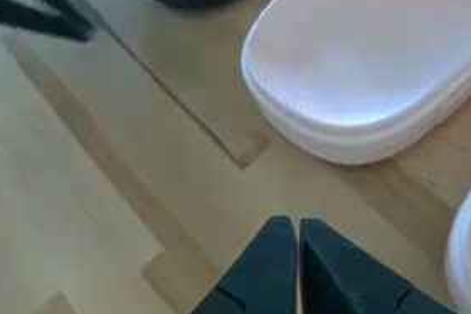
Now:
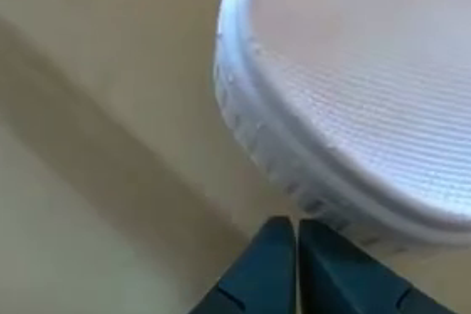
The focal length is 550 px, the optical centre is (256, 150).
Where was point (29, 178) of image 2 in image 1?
[381, 240]
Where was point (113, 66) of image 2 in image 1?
[434, 165]
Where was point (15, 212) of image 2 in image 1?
hidden
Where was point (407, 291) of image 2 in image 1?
on the gripper
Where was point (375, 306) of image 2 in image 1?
on the gripper
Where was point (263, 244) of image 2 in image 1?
on the gripper
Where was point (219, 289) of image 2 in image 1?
on the gripper
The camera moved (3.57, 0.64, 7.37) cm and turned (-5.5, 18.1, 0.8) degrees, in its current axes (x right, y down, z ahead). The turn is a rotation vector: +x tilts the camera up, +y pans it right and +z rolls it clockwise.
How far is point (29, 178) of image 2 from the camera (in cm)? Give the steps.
Same point in image 1: (381, 240)
Lens distortion: small
Corrected for the turn = (381, 240) rotated by (5.5, -18.1, -0.8) degrees = (205, 184)
Parallax in x = 205 - 29 = 176 px
Pixels from centre = 205 - 256 = -51 px
Depth = (focal length · move right - pixels from centre · move ahead) / parallax = (550 · 3.57 - (-51) · 7.37) / 176 = (1963.5 - (-375.87)) / 176 = 2339.37 / 176 = 13.3 cm
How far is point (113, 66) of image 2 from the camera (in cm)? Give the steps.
Same point in image 1: (434, 165)
Lens distortion: small
Corrected for the turn = (434, 165) rotated by (5.5, -18.1, -0.8) degrees = (254, 111)
Parallax in x = 254 - 113 = 141 px
Pixels from centre = 254 - 256 = -2 px
Depth = (focal length · move right - pixels from centre · move ahead) / parallax = (550 · 3.57 - (-2) · 7.37) / 141 = (1963.5 - (-14.74)) / 141 = 1978.24 / 141 = 14.0 cm
